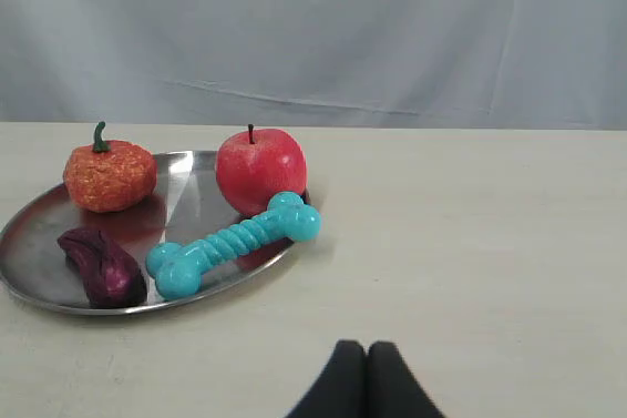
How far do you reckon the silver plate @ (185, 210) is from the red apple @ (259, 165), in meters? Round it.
0.10 meters
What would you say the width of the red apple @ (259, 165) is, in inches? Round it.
3 inches
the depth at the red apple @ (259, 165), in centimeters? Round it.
47 centimeters
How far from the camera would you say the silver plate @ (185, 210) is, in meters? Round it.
0.52 meters
